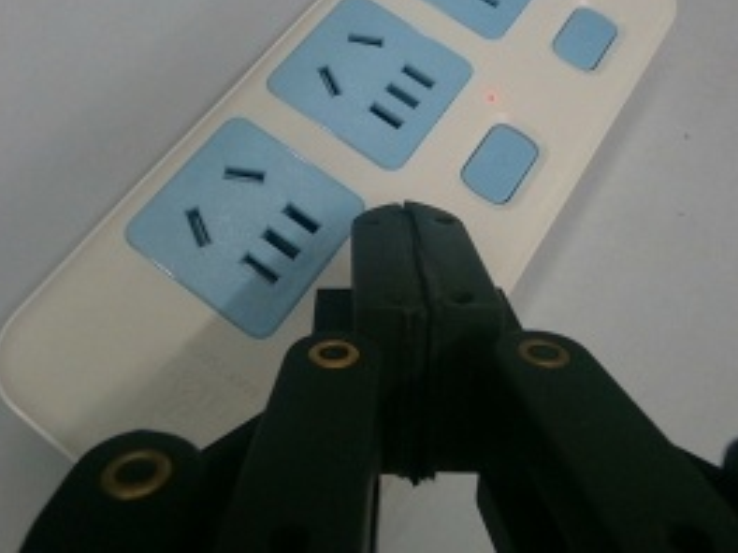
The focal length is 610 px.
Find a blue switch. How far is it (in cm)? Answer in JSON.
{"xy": [587, 35], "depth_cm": 14.3}
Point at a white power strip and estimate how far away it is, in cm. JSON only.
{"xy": [439, 91], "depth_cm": 13.2}
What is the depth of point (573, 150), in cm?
13.1
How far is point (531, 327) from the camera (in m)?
0.144
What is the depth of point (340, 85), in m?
0.129
